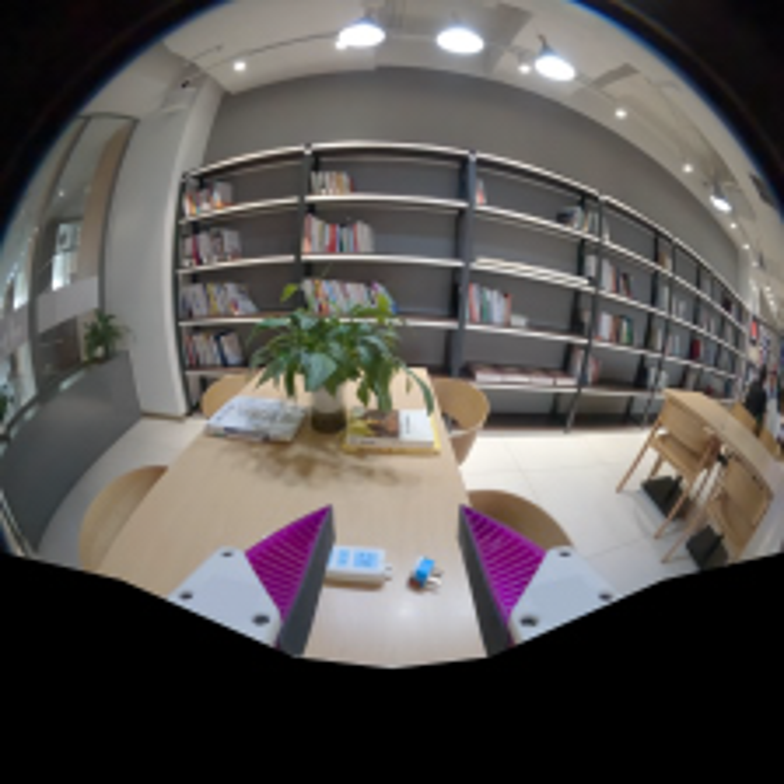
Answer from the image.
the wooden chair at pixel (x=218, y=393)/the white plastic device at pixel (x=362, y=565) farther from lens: wooden chair
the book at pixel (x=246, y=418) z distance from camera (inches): 29.5
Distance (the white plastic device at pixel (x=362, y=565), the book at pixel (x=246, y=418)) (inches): 21.0
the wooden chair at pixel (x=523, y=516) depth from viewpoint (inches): 22.6
